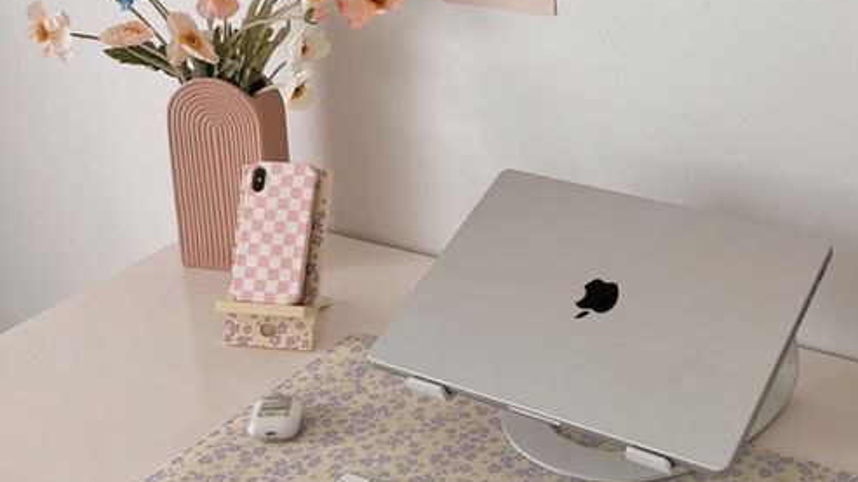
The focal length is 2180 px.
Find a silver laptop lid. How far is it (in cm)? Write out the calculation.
Location: (611, 314)
Edge pixels: (406, 303), (796, 328)
Apparent size = √((796 − 406)² + (328 − 303)²) = 391 px
True size ≈ 31.7 cm
Distance from the camera = focal length × true size / apparent size = 2180 × 31.7 / 391 = 176.7 cm
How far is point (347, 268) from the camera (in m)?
2.108
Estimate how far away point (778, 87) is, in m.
1.872
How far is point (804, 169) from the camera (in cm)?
188.3
